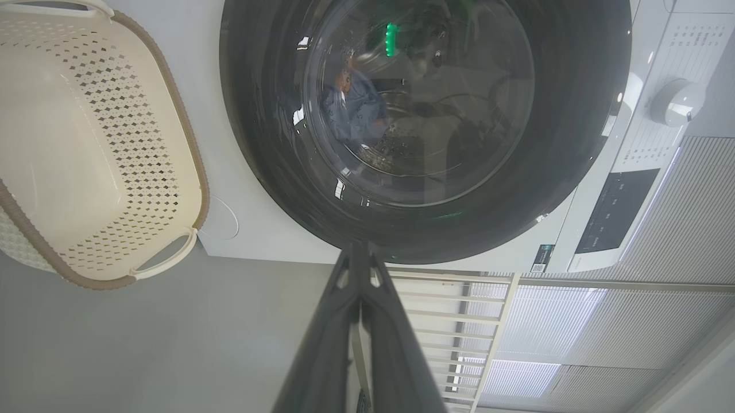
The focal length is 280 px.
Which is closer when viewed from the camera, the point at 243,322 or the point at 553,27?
the point at 553,27

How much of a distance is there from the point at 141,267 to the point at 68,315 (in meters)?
0.145

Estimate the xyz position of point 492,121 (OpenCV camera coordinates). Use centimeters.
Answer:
(16.6, -10.8, 37.1)

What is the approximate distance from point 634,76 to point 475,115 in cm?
17.6

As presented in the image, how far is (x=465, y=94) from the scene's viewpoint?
378 mm

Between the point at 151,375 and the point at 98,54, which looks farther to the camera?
the point at 151,375

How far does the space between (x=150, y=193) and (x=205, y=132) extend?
0.128 m

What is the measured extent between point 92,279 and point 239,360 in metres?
0.564

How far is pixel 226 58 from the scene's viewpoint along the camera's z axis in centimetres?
32.6

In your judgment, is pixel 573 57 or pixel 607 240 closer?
pixel 573 57

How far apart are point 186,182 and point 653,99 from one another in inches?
24.69

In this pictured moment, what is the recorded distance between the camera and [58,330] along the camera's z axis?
33.5cm

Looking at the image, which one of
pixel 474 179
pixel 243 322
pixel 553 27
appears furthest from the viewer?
pixel 243 322

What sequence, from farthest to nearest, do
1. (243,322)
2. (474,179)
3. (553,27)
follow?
1. (243,322)
2. (474,179)
3. (553,27)

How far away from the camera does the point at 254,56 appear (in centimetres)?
32.5

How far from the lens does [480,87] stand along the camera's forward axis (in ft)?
1.203

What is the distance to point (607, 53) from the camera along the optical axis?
0.275 m

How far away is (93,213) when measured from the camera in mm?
381

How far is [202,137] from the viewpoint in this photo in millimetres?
427

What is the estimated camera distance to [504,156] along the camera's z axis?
1.236 feet

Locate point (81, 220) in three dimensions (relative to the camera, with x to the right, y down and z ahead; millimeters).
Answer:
(-391, 24, 365)

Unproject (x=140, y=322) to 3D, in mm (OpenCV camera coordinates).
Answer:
(-380, 201, 455)

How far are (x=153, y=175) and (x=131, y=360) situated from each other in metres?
0.304
